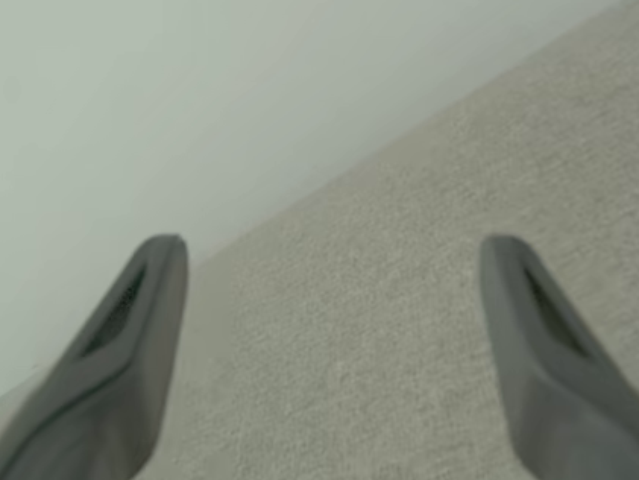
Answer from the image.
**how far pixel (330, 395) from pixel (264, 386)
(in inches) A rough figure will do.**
2

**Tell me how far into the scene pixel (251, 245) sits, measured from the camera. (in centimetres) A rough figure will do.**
49

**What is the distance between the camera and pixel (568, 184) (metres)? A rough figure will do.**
0.30

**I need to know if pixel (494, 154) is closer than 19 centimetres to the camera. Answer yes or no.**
no

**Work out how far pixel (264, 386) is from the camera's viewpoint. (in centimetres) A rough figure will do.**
34

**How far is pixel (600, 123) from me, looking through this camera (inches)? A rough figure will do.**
12

